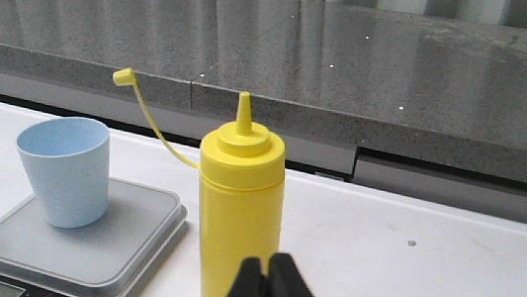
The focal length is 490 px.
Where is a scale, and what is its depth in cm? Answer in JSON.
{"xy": [39, 289], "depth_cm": 39.6}
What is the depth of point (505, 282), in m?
0.480
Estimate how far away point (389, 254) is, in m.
0.505
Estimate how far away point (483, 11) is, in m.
1.032
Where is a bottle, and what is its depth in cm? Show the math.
Position in the image: (241, 153)
Opposite edges: (201, 206), (281, 206)
Size in pixels = 281 - 201 = 80 px
Physical size ≈ 5.8 cm
Distance = focal length × physical size / size in pixels = 490 × 5.8 / 80 = 35.5 cm
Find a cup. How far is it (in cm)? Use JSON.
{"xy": [56, 158], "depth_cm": 39.5}
